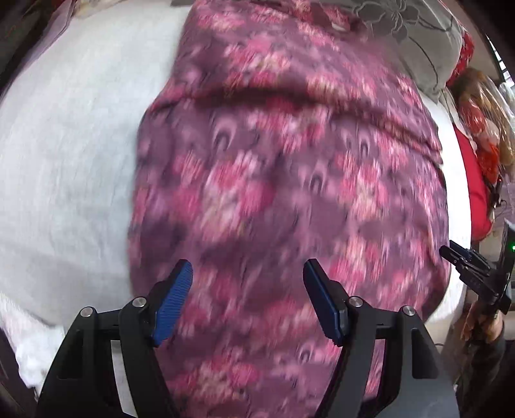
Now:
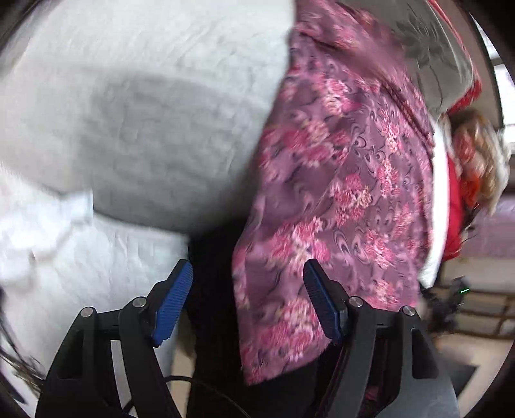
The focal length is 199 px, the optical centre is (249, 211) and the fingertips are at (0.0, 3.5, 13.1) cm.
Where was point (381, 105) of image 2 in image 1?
[338, 147]
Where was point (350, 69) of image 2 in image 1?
[269, 110]
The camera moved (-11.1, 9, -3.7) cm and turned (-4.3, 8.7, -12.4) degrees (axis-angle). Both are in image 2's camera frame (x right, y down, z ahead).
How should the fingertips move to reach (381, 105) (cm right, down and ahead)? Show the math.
In image 1: (338, 147)
Lens distortion: too large to triangulate
Depth by eye ≈ 19.0 cm
Right of the camera ≈ 17.4 cm
Down from the camera ≈ -13.9 cm
From the fingertips = (right, down, depth) - fingertips = (17.4, -13.9, 19.0) - (0.0, 3.5, 13.1) = (17.4, -17.4, 5.9) cm
Between the fingers? no
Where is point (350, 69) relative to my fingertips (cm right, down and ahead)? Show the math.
In image 1: (269, 110)
Lens distortion: too large to triangulate
Depth by eye ≈ 17.7 cm
Right of the camera ≈ 12.7 cm
Down from the camera ≈ -17.7 cm
From the fingertips = (right, down, depth) - fingertips = (12.7, -17.7, 17.7) - (0.0, 3.5, 13.1) = (12.7, -21.2, 4.6) cm
Between the fingers? no
